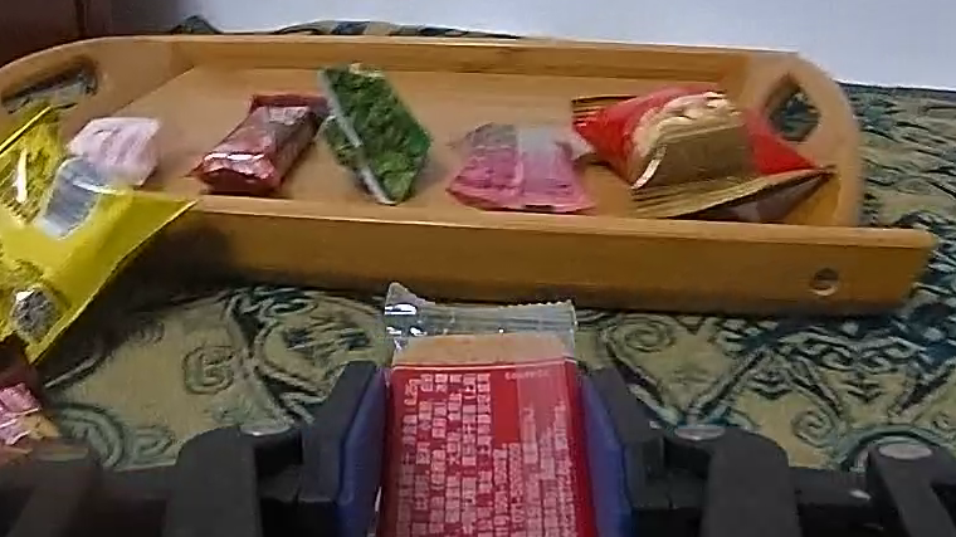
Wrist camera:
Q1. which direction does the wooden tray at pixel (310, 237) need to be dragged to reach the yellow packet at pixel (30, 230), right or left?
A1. Left

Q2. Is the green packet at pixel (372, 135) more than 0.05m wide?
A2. No

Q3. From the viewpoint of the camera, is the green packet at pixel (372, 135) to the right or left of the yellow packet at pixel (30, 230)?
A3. Right

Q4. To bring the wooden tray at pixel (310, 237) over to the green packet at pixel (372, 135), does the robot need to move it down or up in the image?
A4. Up

